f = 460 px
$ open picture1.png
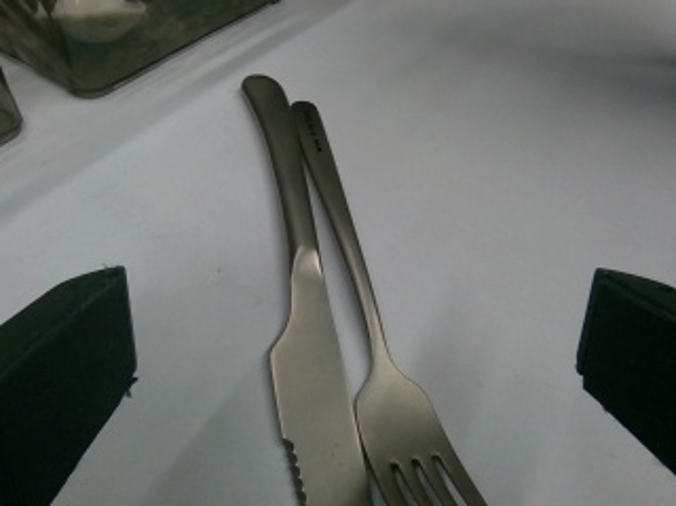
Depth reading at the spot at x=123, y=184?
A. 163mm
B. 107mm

A

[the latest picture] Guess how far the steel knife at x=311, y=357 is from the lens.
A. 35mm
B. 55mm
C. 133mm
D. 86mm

C

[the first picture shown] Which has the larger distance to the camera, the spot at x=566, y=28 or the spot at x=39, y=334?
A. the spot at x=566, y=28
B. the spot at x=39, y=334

A

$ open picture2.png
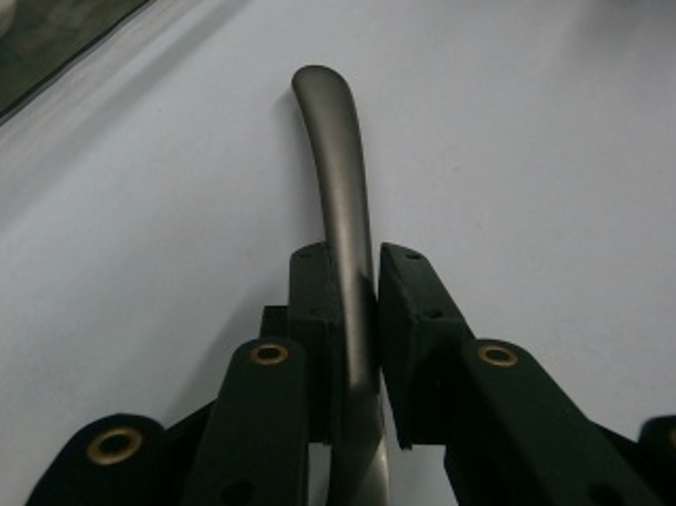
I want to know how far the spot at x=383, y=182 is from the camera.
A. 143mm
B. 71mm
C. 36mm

A

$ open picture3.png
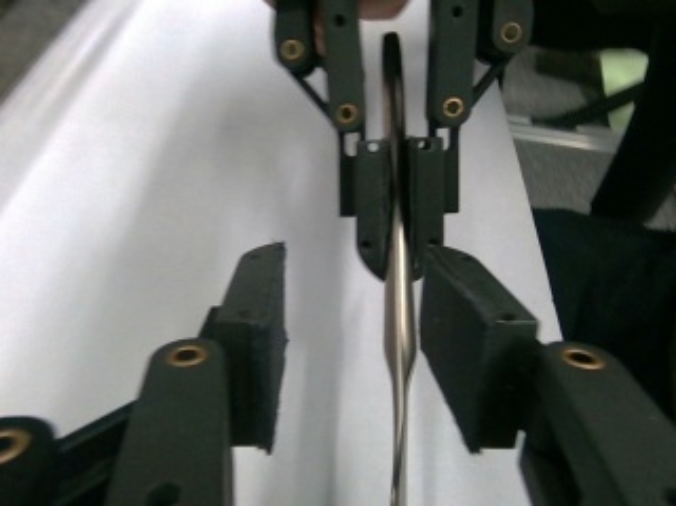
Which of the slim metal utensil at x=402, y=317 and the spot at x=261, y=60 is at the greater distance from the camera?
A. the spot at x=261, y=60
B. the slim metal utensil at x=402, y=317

A

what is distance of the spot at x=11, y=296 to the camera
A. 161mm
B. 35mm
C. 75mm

A

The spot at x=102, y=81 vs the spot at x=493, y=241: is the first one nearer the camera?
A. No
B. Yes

A

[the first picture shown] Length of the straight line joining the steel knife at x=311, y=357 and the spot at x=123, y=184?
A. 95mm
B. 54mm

A

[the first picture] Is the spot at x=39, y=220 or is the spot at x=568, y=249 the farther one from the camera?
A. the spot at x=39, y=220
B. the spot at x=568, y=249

B

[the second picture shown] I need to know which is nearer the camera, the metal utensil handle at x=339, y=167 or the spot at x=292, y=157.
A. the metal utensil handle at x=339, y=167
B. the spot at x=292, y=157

A

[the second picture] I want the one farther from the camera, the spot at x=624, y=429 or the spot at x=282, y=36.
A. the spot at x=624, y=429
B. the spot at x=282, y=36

B

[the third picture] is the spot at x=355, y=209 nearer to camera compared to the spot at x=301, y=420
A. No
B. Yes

B

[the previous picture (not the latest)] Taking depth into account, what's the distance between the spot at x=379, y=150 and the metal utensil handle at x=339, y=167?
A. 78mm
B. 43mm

B

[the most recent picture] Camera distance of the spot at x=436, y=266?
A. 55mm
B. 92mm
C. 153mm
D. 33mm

B

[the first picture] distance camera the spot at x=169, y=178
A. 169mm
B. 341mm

A

